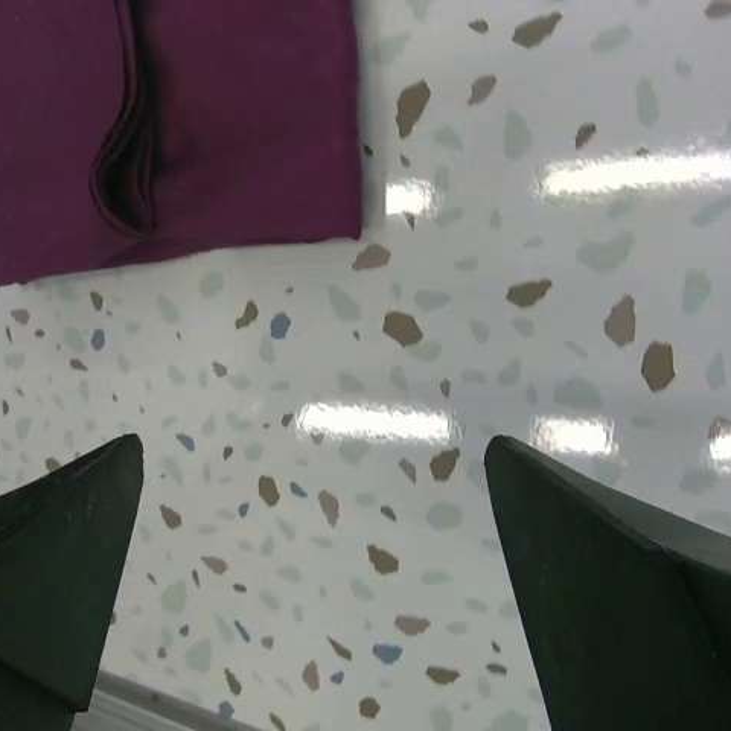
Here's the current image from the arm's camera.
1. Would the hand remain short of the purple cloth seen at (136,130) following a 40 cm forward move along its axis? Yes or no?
No.
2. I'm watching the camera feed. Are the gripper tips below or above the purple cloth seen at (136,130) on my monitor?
Below.
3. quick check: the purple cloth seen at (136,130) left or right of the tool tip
Left.
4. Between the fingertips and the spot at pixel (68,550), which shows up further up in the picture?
The fingertips.
